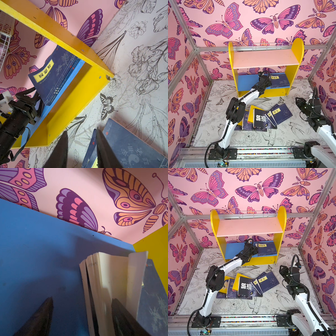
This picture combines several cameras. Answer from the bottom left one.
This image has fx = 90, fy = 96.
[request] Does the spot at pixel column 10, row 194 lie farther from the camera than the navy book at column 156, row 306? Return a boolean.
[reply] true
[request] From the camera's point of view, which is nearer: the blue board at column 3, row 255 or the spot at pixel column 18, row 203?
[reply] the blue board at column 3, row 255
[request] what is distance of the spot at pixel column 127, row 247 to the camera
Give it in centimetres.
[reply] 25.1 cm
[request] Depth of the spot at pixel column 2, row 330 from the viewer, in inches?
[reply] 2.9 in
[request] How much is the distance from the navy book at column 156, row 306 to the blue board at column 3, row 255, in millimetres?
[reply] 233 mm
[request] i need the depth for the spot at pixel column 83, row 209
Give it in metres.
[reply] 0.259 m
